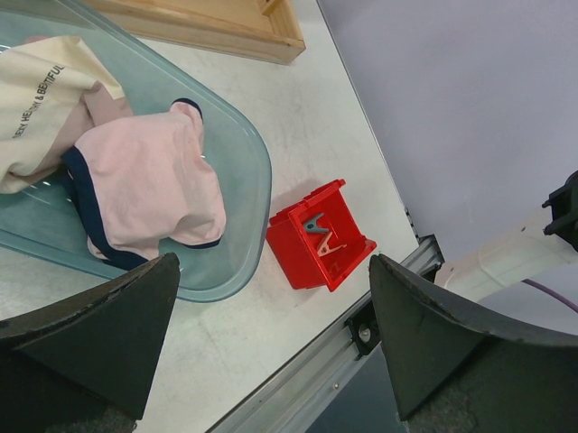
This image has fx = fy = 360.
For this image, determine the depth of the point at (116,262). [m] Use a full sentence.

Looking through the camera, the point at (116,262) is about 0.335 m away.

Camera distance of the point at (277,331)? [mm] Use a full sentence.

The depth of the point at (277,331) is 489 mm.

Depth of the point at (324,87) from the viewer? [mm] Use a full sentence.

In this image, the depth of the point at (324,87) is roughly 732 mm.

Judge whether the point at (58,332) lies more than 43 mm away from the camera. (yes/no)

yes

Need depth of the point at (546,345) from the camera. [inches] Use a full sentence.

The point at (546,345) lies at roughly 2.0 in from the camera.

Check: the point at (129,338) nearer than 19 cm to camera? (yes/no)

yes

